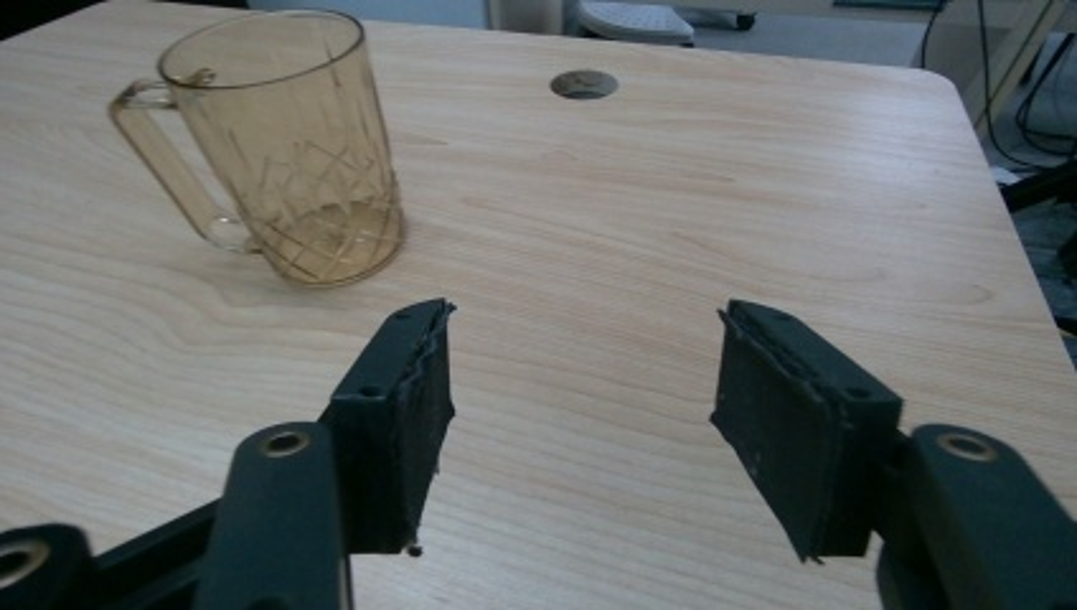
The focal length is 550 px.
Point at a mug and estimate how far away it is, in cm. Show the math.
Pixel: (318, 209)
Edges: (158, 179), (384, 129)
Apparent span = sqrt((384 - 158)**2 + (179 - 129)**2) = 231 px
True span ~ 10.3 cm
Distance = focal length * true span / apparent span = 550 * 10.3 / 231 = 24.5 cm
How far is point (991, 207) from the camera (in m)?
0.28
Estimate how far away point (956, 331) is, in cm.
22.6
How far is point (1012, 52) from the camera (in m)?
1.09
